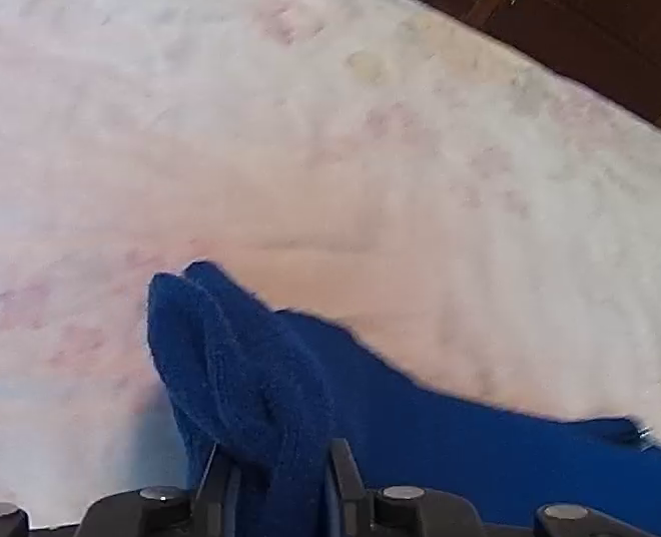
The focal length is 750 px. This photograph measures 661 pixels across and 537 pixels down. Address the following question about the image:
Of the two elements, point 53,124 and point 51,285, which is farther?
point 53,124

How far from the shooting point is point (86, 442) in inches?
8.85

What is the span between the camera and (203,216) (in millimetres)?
316

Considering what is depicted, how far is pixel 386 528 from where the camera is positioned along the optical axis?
0.323 ft

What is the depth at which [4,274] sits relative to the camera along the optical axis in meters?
0.247

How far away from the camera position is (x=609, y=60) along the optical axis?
7.961 ft

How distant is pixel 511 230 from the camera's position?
43.8 cm

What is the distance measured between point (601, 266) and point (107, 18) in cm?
33.5

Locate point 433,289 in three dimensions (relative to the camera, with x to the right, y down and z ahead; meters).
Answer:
(0.050, 0.010, 0.363)

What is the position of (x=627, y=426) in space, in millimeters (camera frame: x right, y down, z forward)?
(149, 78, 350)

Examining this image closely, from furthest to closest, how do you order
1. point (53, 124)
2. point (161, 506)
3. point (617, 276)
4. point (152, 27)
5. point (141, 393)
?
point (617, 276) → point (152, 27) → point (53, 124) → point (141, 393) → point (161, 506)

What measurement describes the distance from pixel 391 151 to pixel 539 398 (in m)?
0.164

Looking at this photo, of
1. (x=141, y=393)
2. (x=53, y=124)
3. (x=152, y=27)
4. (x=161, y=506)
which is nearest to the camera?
(x=161, y=506)

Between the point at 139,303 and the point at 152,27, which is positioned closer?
the point at 139,303

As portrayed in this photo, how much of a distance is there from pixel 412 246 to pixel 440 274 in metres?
0.020

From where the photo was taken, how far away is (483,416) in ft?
0.959

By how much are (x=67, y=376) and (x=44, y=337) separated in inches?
0.65

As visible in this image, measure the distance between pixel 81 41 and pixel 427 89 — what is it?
0.242 meters

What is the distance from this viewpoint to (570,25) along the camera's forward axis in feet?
7.684

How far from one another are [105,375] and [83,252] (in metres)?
0.053

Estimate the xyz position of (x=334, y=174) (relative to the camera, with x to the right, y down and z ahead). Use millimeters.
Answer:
(2, -48, 383)

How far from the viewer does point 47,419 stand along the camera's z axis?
0.222 meters

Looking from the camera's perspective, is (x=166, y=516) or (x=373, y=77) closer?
(x=166, y=516)
